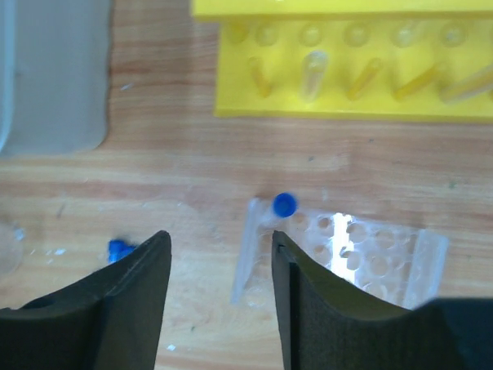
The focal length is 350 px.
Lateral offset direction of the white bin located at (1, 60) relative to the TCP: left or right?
left
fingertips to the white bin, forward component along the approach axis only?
5.5 cm
